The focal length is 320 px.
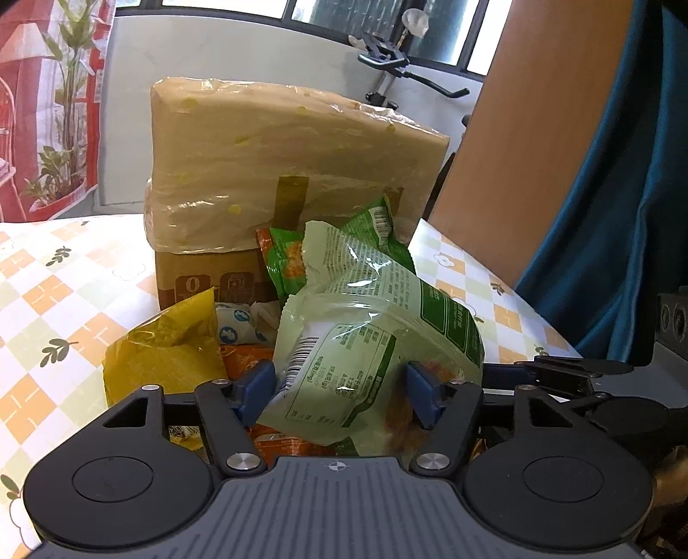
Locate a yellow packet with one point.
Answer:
[164, 353]

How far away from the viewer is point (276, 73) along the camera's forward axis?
4.184 ft

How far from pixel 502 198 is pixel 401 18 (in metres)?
1.65

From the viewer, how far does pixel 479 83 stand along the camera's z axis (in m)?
1.03

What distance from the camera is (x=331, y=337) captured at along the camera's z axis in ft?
0.41

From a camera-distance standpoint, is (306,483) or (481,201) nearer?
(306,483)

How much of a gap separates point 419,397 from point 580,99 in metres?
0.59

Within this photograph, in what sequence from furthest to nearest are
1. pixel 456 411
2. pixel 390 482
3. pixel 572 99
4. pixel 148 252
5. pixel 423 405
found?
1. pixel 572 99
2. pixel 148 252
3. pixel 423 405
4. pixel 456 411
5. pixel 390 482

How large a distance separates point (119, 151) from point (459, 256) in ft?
4.97

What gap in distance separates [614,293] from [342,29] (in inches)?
71.30

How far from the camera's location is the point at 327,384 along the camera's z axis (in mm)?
117

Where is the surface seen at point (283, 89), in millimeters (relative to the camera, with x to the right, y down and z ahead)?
(-40, -143, 193)

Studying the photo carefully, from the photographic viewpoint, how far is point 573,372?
0.14 m

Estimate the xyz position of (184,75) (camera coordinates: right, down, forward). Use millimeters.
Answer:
(-708, -978, 1089)

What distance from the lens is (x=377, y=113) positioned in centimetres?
23.5

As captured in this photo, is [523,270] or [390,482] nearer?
[390,482]

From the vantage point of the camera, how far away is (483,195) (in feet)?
1.93

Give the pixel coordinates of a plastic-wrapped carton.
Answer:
(284, 164)

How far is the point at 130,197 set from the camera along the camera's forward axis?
4.297 ft
